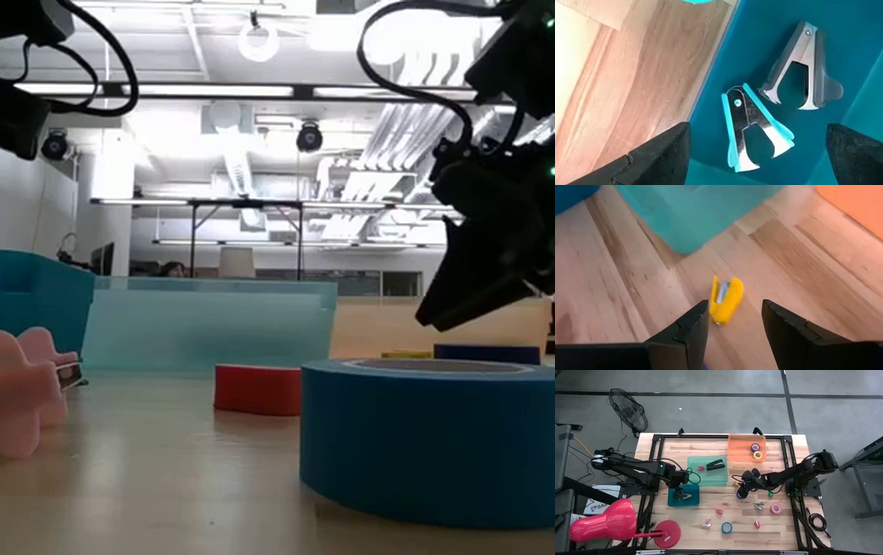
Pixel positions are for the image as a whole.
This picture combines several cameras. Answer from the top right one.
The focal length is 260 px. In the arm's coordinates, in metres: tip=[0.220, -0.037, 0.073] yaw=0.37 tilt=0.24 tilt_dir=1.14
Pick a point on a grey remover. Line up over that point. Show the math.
Grey remover: at (805, 46)
Spot straight below the gripper: (734, 107)
Offset right in the image ≈ 0.044 m
Offset up in the image ≈ 0.040 m
Image right, in the arm's axes = (cos(yaw), sin(yaw)) = (cos(0.37), sin(0.37)) = (0.932, 0.362)
Image up, in the arm's axes = (-sin(yaw), cos(yaw)) = (-0.362, 0.932)
Move = offset right * image right + offset up * image up = 0.044 * (0.932, 0.362) + 0.040 * (-0.362, 0.932) = (0.027, 0.053) m
Target = tip + move = (0.220, -0.037) + (0.027, 0.053) = (0.247, 0.016) m
Distance to move = sqrt(0.027^2 + 0.053^2) = 0.059 m
Lined up before the move (within 0.02 m)? 0.059 >= 0.02, so no
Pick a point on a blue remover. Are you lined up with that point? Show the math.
Blue remover: at (752, 113)
Spot straight below the gripper: (734, 107)
Offset right in the image ≈ 0.011 m
Offset up in the image ≈ -0.004 m
Image right, in the arm's axes = (cos(yaw), sin(yaw)) = (cos(0.37), sin(0.37)) = (0.932, 0.362)
Image up, in the arm's axes = (-sin(yaw), cos(yaw)) = (-0.362, 0.932)
Move = offset right * image right + offset up * image up = 0.011 * (0.932, 0.362) + (-0.004) * (-0.362, 0.932) = (0.012, 0.000) m
Target = tip + move = (0.220, -0.037) + (0.012, 0.000) = (0.232, -0.037) m
Distance to move = sqrt(0.012^2 + 0.000^2) = 0.012 m
Lined up (within 0.02 m)? 0.012 < 0.02, so yes
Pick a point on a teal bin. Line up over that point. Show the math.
Teal bin: at (877, 60)
Spot straight below the gripper: (734, 107)
Offset right in the image ≈ 0.109 m
Offset up in the image ≈ 0.029 m
Image right, in the arm's axes = (cos(yaw), sin(yaw)) = (cos(0.37), sin(0.37)) = (0.932, 0.362)
Image up, in the arm's axes = (-sin(yaw), cos(yaw)) = (-0.362, 0.932)
Move = offset right * image right + offset up * image up = 0.109 * (0.932, 0.362) + 0.029 * (-0.362, 0.932) = (0.091, 0.066) m
Target = tip + move = (0.220, -0.037) + (0.091, 0.066) = (0.311, 0.029) m
Distance to move = sqrt(0.091^2 + 0.066^2) = 0.112 m
Lined up before the move (within 0.02 m)? 0.112 >= 0.02, so no
